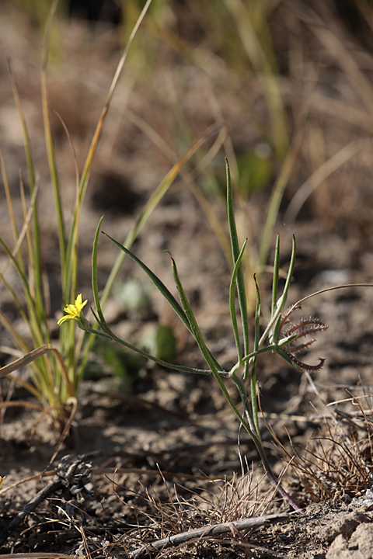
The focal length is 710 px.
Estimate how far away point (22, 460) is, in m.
0.33
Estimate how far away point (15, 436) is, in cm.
34.0
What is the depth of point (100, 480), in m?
0.32
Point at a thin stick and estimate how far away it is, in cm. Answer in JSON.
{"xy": [208, 532], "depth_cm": 26.2}
